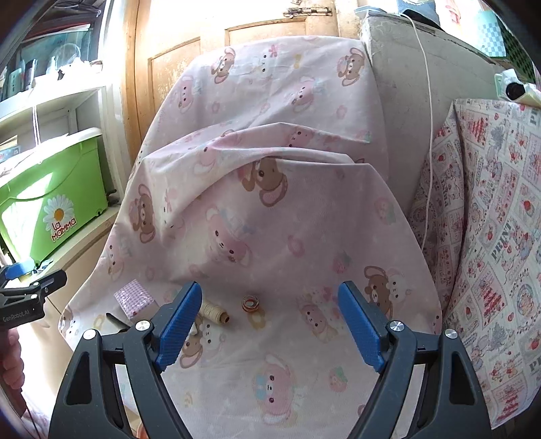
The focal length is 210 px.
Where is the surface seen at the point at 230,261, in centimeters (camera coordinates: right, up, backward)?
(-5.1, -4.4, -26.1)

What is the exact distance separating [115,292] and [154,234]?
133 millimetres

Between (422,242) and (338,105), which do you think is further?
(422,242)

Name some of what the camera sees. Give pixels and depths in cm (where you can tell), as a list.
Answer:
- tissue pack (134, 299): 24.5 cm
- white cord (431, 135)

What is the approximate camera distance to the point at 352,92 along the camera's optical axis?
262mm

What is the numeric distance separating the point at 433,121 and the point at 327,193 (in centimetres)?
29.0

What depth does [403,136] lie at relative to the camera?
0.29 m

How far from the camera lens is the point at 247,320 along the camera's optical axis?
259mm

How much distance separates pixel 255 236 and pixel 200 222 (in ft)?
0.26

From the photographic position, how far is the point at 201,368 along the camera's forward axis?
0.636 feet

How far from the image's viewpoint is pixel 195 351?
214 mm

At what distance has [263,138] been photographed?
0.778 feet

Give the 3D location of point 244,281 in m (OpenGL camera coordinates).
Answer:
(-0.035, -0.074, -0.278)

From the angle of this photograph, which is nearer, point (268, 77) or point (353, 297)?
point (353, 297)

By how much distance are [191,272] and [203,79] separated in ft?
1.30

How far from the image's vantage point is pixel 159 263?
12.64 inches

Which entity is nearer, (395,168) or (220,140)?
(220,140)

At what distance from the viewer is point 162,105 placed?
0.35 m
